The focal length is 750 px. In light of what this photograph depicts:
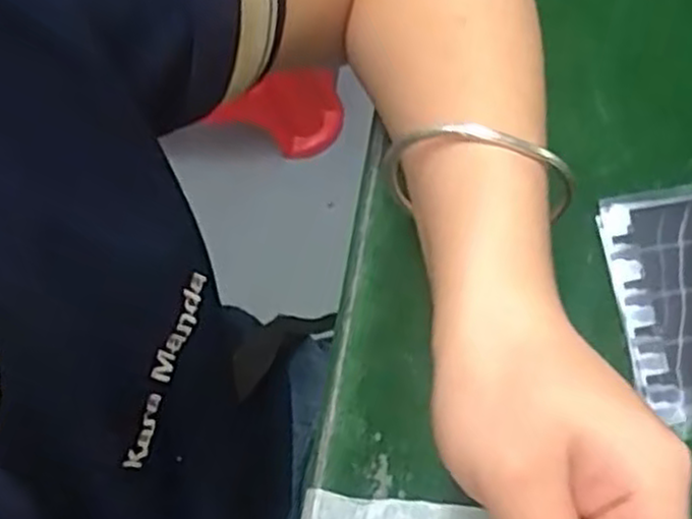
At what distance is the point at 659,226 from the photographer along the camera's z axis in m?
0.301

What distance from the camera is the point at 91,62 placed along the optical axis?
0.802 ft

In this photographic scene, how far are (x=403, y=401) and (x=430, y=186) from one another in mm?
95

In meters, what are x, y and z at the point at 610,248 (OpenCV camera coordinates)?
(0.111, -0.005, 0.305)

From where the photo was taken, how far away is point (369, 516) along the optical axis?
279 millimetres

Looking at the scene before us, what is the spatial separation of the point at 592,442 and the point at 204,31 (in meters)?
0.190

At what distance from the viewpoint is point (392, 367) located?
0.305 metres

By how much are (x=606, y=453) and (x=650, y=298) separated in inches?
5.62

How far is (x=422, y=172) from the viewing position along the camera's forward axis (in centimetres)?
25.4

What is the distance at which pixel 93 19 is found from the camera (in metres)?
0.243

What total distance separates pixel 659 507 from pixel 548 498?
27 millimetres

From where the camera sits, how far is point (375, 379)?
0.999 feet

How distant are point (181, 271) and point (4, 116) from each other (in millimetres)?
78

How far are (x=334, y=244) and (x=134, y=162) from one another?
0.991 meters

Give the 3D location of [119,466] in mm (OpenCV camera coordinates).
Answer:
(-78, 75, 280)

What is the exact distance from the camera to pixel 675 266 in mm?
293

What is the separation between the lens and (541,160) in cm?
24.5

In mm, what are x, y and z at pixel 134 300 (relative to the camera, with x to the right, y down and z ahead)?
(-68, 16, 276)
